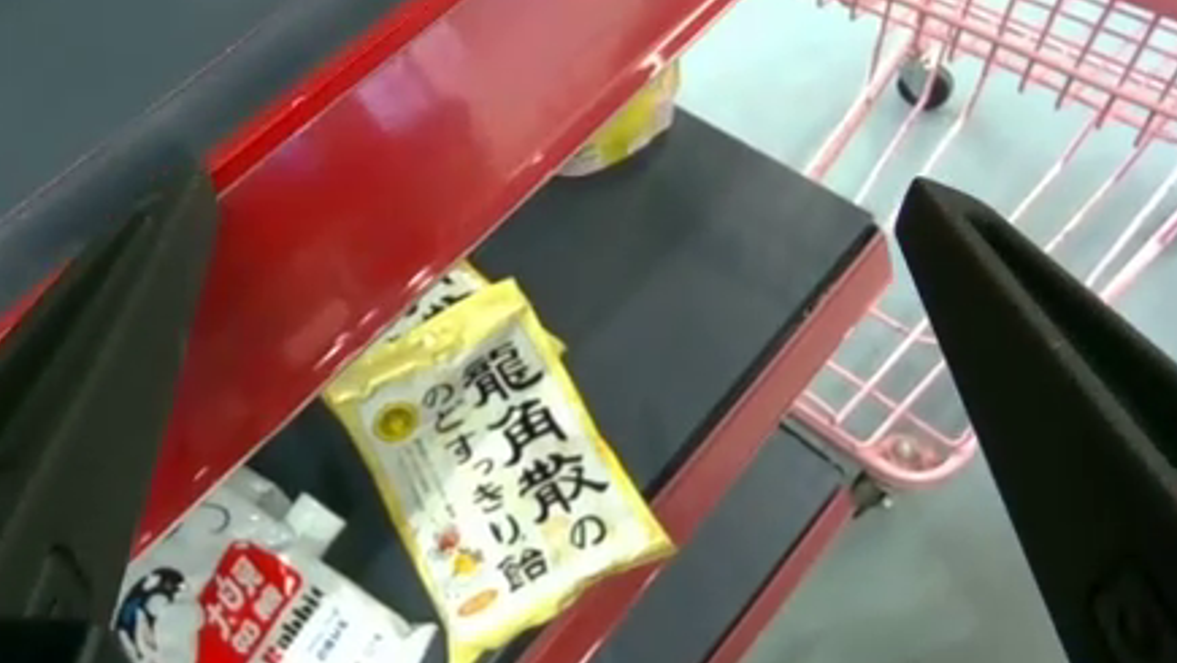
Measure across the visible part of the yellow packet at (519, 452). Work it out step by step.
Actual size ~ 12.5 cm
Endpoints: (395, 525), (587, 413)
Apparent size = sqrt((587 - 395)**2 + (525 - 413)**2) = 222 px
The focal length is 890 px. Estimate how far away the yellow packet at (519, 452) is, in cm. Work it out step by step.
Depth = focal length * actual size / apparent size = 890 * 12.5 / 222 = 50.1 cm
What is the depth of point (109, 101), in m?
0.129
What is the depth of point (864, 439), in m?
0.913
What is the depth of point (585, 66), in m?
0.155
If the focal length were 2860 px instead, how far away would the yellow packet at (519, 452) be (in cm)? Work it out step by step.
Depth = focal length * actual size / apparent size = 2860 * 12.5 / 222 = 161.0 cm
